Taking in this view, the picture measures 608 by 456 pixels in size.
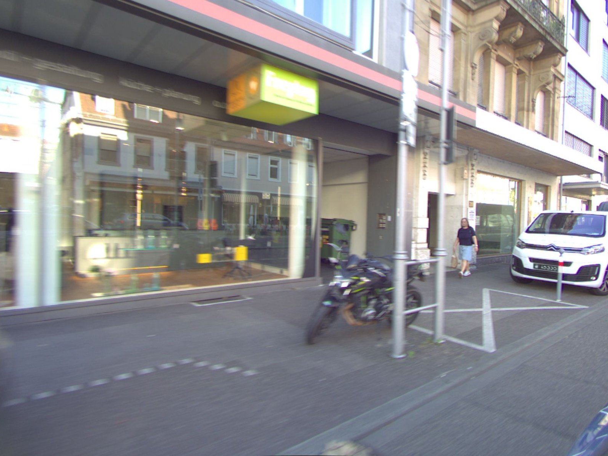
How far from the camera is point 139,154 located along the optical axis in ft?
36.0

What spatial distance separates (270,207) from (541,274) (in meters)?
8.94

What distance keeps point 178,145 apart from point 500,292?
8218 mm

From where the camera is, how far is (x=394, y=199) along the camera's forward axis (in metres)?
9.36

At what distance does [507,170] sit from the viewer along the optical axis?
1358 centimetres

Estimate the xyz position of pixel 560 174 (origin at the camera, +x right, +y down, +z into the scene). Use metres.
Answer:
(11.83, -2.35, 17.21)

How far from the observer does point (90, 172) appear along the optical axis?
1020 centimetres

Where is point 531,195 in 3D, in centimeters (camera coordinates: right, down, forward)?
(910, -125, 1495)

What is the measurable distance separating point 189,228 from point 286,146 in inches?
120

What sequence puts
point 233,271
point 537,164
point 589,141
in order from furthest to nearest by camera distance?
point 589,141 > point 537,164 > point 233,271

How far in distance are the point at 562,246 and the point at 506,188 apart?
237 inches

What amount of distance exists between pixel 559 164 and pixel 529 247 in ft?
26.4

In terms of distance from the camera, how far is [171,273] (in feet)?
28.0

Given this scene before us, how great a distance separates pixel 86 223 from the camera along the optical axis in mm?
10181

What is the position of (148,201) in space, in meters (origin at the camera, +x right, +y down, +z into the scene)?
(-4.35, -0.70, 10.61)

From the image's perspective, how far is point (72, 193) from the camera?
989 cm

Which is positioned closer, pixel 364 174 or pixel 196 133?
pixel 196 133

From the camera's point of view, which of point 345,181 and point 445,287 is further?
point 345,181

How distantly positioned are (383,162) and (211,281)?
5.13m

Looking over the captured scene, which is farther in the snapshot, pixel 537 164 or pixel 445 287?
pixel 537 164

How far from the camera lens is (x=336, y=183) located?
11590mm

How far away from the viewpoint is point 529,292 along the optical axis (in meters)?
7.92

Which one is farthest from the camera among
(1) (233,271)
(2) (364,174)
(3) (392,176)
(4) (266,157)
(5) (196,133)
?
(4) (266,157)
